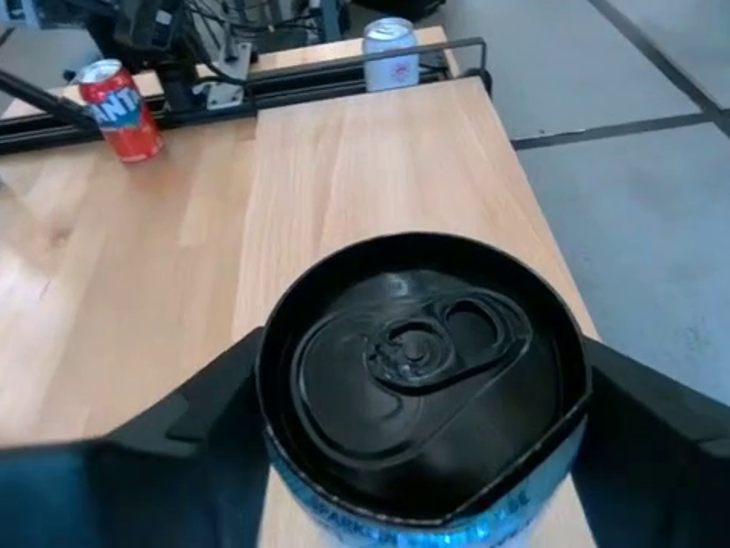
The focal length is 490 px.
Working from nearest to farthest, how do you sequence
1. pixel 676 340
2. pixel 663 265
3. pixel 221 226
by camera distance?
pixel 221 226, pixel 676 340, pixel 663 265

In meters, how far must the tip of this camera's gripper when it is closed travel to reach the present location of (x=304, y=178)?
0.284

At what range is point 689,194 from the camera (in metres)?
1.642

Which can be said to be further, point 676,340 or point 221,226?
point 676,340

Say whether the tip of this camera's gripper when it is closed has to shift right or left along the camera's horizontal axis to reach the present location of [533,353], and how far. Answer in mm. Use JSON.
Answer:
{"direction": "right", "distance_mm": 20}

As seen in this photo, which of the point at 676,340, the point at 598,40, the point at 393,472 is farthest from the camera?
the point at 598,40

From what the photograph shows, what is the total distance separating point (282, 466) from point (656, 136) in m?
2.173

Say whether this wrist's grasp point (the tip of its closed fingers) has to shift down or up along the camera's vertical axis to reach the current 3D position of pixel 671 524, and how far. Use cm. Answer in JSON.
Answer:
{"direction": "down", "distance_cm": 1.9}

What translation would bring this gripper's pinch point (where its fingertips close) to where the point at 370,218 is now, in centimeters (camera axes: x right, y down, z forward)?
(-0.6, -5.6, 22.6)

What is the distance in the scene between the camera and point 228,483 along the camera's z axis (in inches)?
3.31

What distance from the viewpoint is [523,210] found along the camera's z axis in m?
0.321

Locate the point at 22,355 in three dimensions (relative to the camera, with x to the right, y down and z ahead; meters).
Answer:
(-0.338, 0.080, 0.479)

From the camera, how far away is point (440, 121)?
15.73 inches

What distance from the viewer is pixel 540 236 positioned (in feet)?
0.997

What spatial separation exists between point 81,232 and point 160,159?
0.153 m

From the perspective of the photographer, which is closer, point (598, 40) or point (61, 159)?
point (61, 159)

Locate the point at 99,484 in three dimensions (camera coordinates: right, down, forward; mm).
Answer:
(-26, 21, 48)

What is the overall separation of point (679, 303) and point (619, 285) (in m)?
0.154

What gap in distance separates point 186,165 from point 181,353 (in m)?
0.310

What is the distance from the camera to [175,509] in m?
0.065

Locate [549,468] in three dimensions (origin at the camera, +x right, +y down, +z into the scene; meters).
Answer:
(0.029, 0.031, 0.078)

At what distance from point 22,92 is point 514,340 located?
0.831m

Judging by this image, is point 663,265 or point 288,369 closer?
point 288,369

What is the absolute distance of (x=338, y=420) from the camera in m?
0.083

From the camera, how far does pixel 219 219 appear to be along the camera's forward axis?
0.580 metres

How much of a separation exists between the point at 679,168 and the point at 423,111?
170.7cm

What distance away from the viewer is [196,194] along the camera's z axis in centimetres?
62.0
